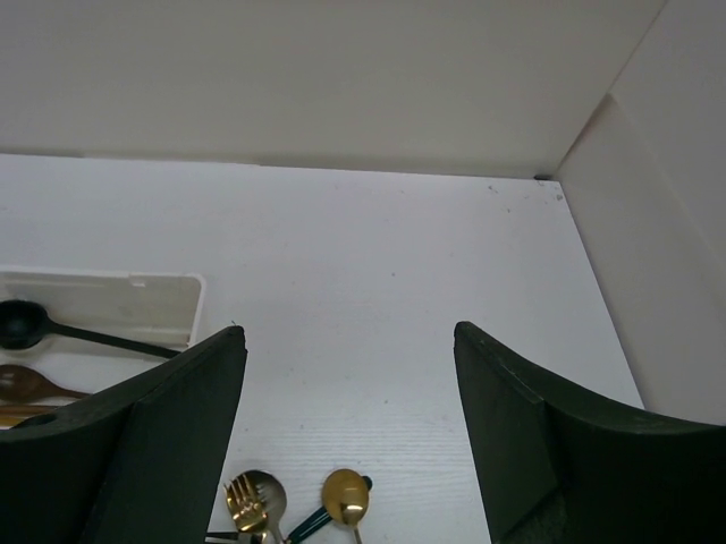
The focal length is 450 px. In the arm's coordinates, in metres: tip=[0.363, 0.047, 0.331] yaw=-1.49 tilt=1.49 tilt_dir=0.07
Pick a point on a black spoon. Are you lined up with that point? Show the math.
Black spoon: at (26, 322)
Going straight down, the gripper lands at: (325, 493)
Offset right in the image ≈ -0.279 m
Offset up in the image ≈ 0.129 m
Image right, in the arm's axes = (cos(yaw), sin(yaw)) = (cos(-1.49), sin(-1.49)) = (0.081, -0.997)
Image up, in the arm's axes = (-sin(yaw), cos(yaw)) = (0.997, 0.081)
Move = offset right × image right + offset up × image up = -0.279 × (0.081, -0.997) + 0.129 × (0.997, 0.081) = (0.106, 0.289) m
New position = tip + move = (0.363, 0.047) + (0.106, 0.289) = (0.469, 0.336) m
Length of the move = √(0.106² + 0.289²) = 0.308 m
Lined up (within 0.02 m)? 0.308 ≥ 0.02, so no
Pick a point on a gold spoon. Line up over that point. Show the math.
Gold spoon: at (346, 498)
Going straight down, the gripper lands at: (325, 493)
Offset right in the image ≈ 0.018 m
Offset up in the image ≈ -0.004 m
Image right, in the arm's axes = (cos(yaw), sin(yaw)) = (cos(-1.49), sin(-1.49)) = (0.081, -0.997)
Image up, in the arm's axes = (-sin(yaw), cos(yaw)) = (0.997, 0.081)
Move = offset right × image right + offset up × image up = 0.018 × (0.081, -0.997) + (-0.004) × (0.997, 0.081) = (-0.003, -0.018) m
New position = tip + move = (0.363, 0.047) + (-0.003, -0.018) = (0.360, 0.029) m
Length of the move = √((-0.003)² + (-0.018)²) = 0.018 m
Lined up before moving (within 0.02 m)? 0.018 < 0.02, so yes
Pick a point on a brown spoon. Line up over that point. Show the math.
Brown spoon: at (24, 384)
Going straight down, the gripper lands at: (325, 493)
Offset right in the image ≈ -0.275 m
Offset up in the image ≈ 0.081 m
Image right, in the arm's axes = (cos(yaw), sin(yaw)) = (cos(-1.49), sin(-1.49)) = (0.081, -0.997)
Image up, in the arm's axes = (-sin(yaw), cos(yaw)) = (0.997, 0.081)
Move = offset right × image right + offset up × image up = -0.275 × (0.081, -0.997) + 0.081 × (0.997, 0.081) = (0.058, 0.281) m
New position = tip + move = (0.363, 0.047) + (0.058, 0.281) = (0.421, 0.328) m
Length of the move = √(0.058² + 0.281²) = 0.287 m
Lined up before moving (within 0.02 m)? 0.287 ≥ 0.02, so no
